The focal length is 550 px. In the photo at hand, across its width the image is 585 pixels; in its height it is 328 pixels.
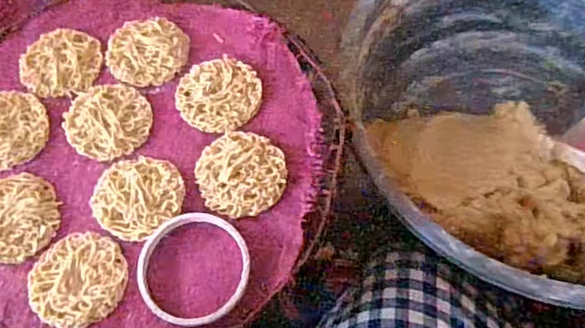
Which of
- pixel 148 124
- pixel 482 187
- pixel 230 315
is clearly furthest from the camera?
pixel 482 187

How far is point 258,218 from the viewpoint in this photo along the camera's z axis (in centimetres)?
45.8

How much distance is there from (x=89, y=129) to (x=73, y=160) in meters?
0.03

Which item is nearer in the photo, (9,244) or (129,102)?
(9,244)

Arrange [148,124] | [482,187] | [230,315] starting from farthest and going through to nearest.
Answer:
[482,187], [148,124], [230,315]

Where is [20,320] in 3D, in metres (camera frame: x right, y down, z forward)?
(-0.215, 0.124, 0.423)

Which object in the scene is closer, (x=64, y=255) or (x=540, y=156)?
(x=64, y=255)

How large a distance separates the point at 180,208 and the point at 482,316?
0.27 metres

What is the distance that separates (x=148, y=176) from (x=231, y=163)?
0.239 ft

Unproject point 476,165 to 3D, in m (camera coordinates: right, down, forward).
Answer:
(0.195, 0.001, 0.611)

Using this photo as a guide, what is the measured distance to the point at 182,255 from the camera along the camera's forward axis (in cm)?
45.0

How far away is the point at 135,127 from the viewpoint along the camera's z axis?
0.49 m

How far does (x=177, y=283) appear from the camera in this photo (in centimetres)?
44.3

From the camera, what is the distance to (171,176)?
1.536 ft

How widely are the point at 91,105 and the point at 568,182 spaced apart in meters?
0.47

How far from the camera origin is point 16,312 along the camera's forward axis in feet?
1.40

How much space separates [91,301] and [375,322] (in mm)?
237

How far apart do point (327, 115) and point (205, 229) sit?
0.15m

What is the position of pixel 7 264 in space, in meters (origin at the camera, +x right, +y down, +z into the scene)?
(-0.234, 0.083, 0.438)

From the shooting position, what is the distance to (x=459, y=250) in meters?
0.49

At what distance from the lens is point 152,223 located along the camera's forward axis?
450 mm

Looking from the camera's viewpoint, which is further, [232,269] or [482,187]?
[482,187]

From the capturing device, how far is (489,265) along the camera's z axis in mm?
493
